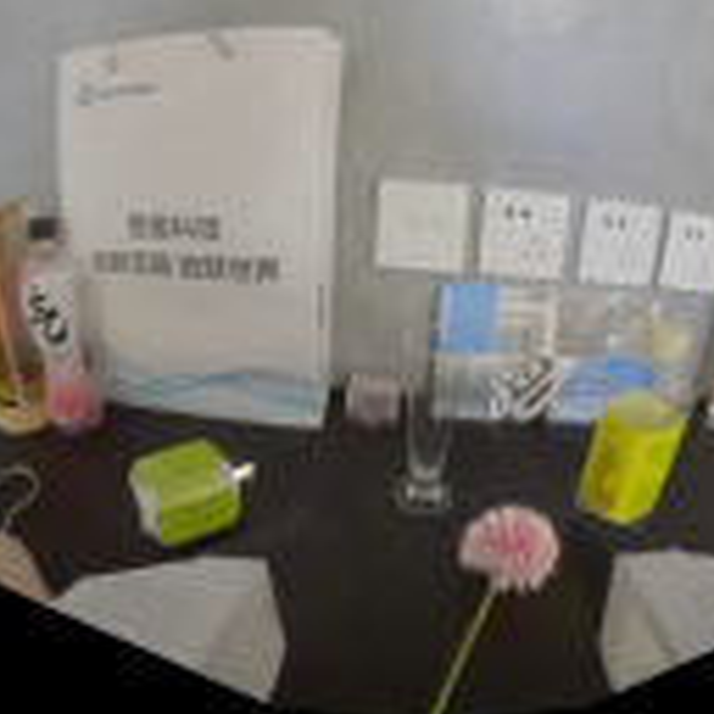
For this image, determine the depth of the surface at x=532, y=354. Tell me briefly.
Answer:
47.1 cm or so.
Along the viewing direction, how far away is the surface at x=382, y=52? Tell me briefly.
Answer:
Around 38.7 cm.
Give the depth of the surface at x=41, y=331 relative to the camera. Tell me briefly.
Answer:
Depth: 37.0 cm.
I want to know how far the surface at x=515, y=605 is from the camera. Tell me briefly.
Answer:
Looks like 28.2 cm.
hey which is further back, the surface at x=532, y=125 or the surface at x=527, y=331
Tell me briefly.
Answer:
The more distant is the surface at x=527, y=331.
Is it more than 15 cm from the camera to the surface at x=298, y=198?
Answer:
Yes.
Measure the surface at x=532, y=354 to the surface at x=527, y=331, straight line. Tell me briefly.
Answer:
It comes to 2.4 cm.
